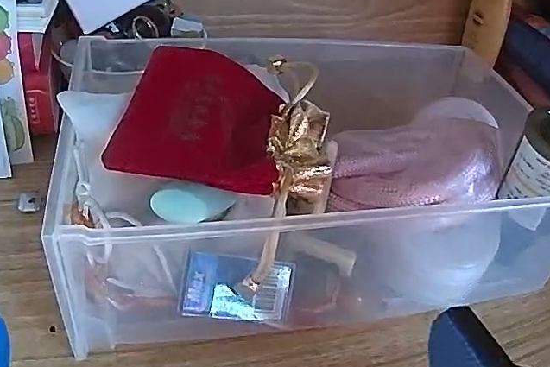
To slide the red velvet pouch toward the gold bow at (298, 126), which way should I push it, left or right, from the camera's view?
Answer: right
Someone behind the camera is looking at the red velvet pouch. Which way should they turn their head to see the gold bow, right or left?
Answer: right
